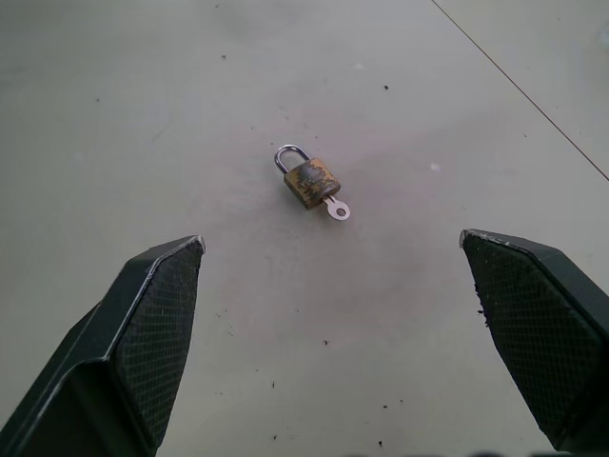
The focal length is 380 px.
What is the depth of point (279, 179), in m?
0.228
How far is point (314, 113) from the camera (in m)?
0.254
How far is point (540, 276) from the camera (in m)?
0.070
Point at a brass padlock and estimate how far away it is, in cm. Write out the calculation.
Position in the image: (309, 180)
Edges: (296, 197), (328, 170)
Apparent size = √((328 − 296)² + (197 − 170)²) = 42 px
Physical size ≈ 2.4 cm
Distance from the camera = focal length × physical size ÷ apparent size = 380 × 2.4 ÷ 42 = 21.7 cm
